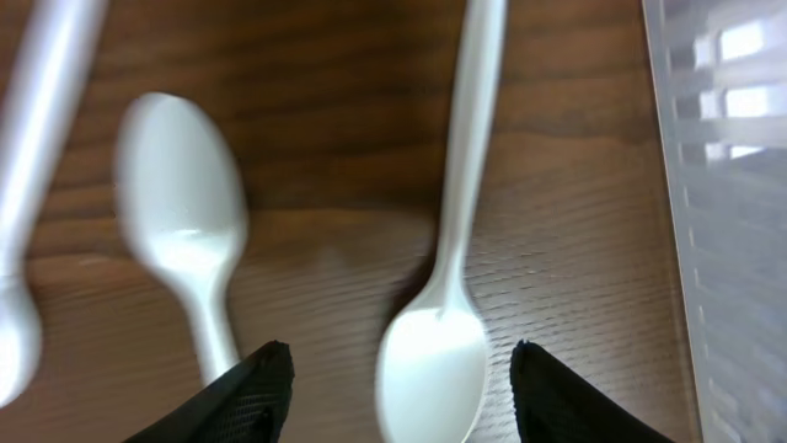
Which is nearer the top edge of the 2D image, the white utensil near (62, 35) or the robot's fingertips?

The white utensil near (62, 35) is nearer the top of the 2D image than the robot's fingertips.

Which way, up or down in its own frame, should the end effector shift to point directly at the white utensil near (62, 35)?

It's up.

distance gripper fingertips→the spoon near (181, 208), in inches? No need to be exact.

About 3 in from the spoon near (181, 208).

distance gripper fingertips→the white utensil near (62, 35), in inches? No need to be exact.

About 5 in from the white utensil near (62, 35).

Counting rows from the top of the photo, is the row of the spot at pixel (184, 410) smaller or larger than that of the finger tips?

The row number is larger for the spot at pixel (184, 410).

